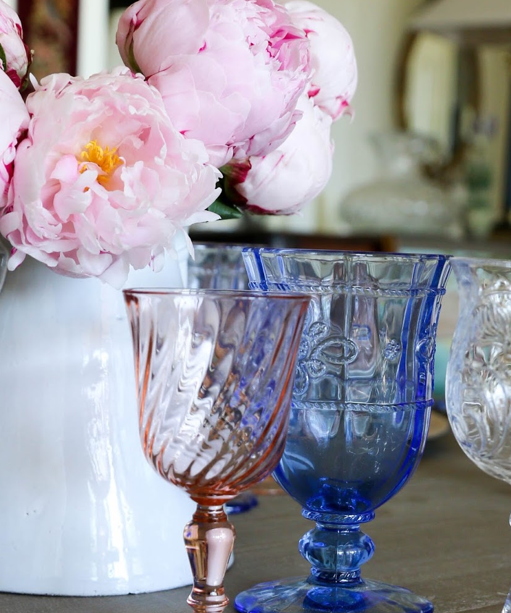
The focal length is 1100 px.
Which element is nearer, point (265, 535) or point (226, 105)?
point (226, 105)

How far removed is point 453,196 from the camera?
4855mm

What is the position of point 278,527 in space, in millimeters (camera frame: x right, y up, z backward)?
(16, -160, -792)

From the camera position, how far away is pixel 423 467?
41.8 inches

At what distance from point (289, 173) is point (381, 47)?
13.6 ft

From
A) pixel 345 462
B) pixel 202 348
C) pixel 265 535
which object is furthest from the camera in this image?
pixel 265 535

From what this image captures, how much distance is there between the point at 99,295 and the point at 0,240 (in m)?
0.06

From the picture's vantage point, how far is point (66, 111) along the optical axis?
49 cm

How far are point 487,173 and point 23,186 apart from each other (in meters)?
3.97

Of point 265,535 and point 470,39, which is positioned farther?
point 470,39

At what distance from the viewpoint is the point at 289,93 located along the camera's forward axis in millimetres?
542

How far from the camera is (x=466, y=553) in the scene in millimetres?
739

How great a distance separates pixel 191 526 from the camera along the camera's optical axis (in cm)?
50

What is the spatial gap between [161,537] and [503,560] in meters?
0.25

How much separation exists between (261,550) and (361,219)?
9.44 ft

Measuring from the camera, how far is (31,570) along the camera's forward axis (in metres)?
0.59

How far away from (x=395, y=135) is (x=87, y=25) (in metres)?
1.63

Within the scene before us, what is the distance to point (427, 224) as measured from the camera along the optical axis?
3545 mm

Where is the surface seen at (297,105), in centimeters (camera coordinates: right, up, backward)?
(2, 11, -59)

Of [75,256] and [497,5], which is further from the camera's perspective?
[497,5]

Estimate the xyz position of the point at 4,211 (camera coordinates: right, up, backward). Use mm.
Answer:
(-120, 45, -525)

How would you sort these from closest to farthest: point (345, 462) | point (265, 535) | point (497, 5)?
point (345, 462), point (265, 535), point (497, 5)

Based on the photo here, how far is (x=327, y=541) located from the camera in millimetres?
611
